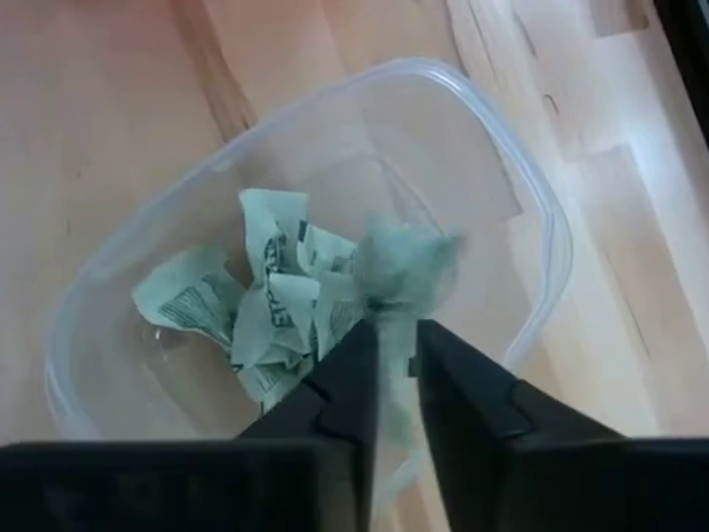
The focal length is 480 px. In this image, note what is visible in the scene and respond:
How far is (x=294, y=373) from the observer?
0.477 feet

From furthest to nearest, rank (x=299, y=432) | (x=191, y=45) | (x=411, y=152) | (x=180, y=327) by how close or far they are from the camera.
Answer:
(x=411, y=152) > (x=191, y=45) > (x=180, y=327) > (x=299, y=432)

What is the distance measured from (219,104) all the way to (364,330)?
111 mm

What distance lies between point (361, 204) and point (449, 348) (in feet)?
0.327

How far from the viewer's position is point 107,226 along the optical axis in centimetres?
15.4

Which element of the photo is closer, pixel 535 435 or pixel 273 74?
pixel 535 435

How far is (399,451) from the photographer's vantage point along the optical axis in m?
0.174

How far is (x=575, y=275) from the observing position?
0.681 ft

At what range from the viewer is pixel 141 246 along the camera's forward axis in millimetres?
156

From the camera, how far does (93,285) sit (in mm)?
150

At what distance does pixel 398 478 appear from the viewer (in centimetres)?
17.2

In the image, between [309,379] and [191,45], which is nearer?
[309,379]

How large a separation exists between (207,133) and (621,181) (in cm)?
18.4

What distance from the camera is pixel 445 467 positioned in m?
0.086

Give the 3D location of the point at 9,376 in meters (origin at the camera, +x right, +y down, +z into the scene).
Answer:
(-0.100, 0.032, 0.140)

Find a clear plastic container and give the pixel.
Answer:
(528,194)

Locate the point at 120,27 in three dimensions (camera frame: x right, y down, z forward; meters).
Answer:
(-0.079, -0.081, 0.163)

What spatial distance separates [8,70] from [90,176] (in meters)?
0.041
